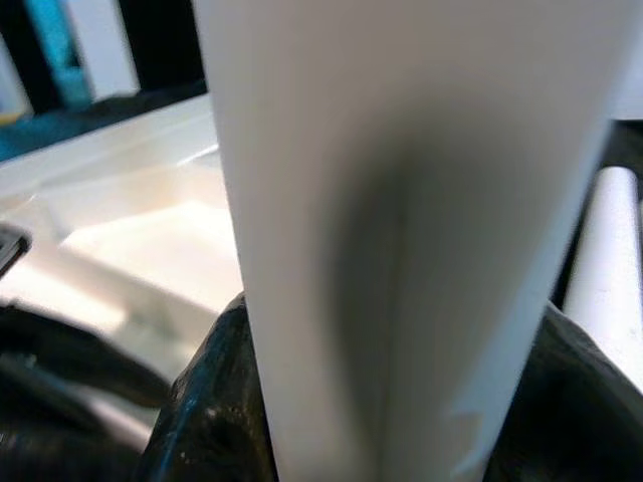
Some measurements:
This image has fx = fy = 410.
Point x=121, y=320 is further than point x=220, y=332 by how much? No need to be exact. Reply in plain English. 154 millimetres farther.
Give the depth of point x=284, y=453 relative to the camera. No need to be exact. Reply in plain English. Approximately 61 millimetres.
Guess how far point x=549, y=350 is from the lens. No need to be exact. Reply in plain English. About 61 millimetres.
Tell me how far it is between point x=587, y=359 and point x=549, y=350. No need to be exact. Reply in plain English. Looks like 5 millimetres.
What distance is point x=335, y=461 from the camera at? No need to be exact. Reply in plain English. About 59 millimetres.
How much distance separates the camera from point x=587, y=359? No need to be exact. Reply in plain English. I'd say 60 millimetres.
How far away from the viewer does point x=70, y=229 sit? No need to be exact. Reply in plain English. About 279 millimetres from the camera.
